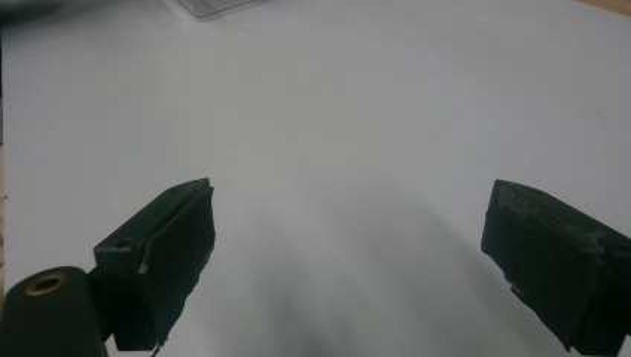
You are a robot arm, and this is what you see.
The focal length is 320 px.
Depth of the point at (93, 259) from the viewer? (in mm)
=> 166 mm
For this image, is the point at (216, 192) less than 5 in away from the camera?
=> no
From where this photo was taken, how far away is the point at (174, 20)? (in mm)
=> 341 mm
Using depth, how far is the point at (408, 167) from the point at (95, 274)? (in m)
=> 0.167 m
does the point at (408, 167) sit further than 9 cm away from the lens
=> yes
